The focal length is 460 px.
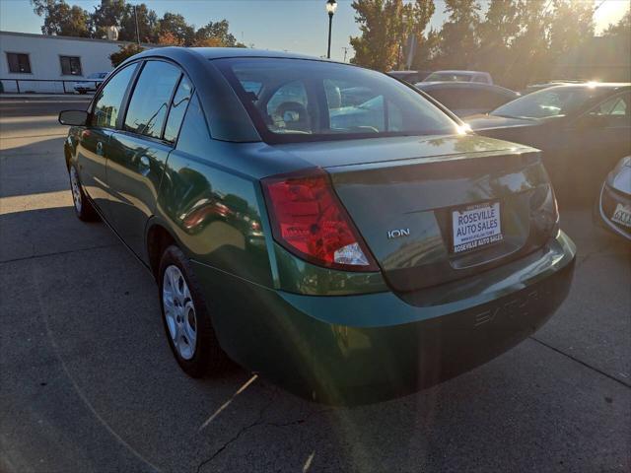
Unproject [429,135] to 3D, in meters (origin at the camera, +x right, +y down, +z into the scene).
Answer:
(0.60, -0.53, 2.42)

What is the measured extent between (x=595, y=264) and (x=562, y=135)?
194 cm

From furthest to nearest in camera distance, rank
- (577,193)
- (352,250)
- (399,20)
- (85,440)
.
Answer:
1. (399,20)
2. (577,193)
3. (85,440)
4. (352,250)

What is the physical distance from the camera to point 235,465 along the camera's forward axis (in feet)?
6.28

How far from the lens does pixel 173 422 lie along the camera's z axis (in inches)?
84.1

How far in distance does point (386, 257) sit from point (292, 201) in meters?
0.39

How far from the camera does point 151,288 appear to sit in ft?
11.3

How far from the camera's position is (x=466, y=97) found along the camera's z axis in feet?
31.8

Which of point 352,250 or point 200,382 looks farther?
point 200,382

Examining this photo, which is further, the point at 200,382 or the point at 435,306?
the point at 200,382

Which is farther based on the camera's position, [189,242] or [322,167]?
[189,242]

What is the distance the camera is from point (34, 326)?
285cm

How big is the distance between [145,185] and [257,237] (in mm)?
1187

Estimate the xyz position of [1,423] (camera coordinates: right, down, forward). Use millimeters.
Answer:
(-1418, 844, 2078)

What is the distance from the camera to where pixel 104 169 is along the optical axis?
3.38 metres

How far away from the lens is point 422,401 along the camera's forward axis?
92.4 inches

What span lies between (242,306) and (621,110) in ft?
20.1

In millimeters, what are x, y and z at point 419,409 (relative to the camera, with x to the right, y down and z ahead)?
(517, 861, 2289)

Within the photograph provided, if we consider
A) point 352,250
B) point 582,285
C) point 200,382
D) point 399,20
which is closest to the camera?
point 352,250

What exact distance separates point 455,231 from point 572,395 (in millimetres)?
1324

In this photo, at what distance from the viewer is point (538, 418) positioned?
226 centimetres

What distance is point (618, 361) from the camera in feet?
9.00

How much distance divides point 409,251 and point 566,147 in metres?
4.72
